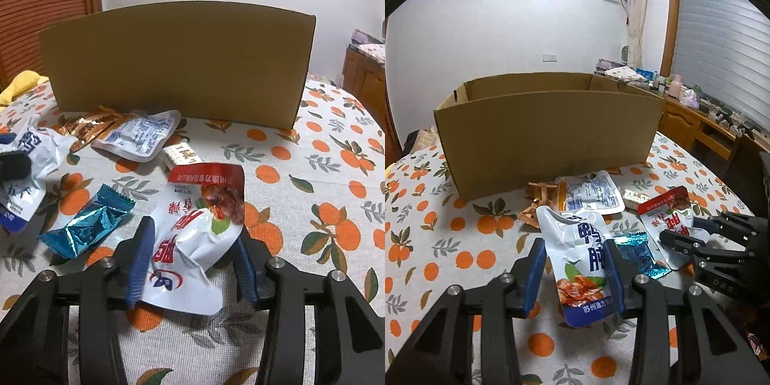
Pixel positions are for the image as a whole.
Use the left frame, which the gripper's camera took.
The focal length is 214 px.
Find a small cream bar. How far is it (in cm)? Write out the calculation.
Location: (183, 157)
Opposite edges: (165, 159), (193, 151)
Apparent size = sqrt((193 - 165)**2 + (159 - 151)**2) = 29 px
Physical size ~ 2.2 cm
Distance = focal length * physical size / apparent size = 214 * 2.2 / 29 = 16.2 cm
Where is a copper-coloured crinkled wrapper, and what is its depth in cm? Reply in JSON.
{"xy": [89, 127], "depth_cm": 19.6}
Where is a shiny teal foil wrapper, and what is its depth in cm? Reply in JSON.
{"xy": [87, 226], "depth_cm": 11.2}
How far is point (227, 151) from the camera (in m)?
0.18
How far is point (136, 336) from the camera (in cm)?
8.0
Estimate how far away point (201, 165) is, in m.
0.12
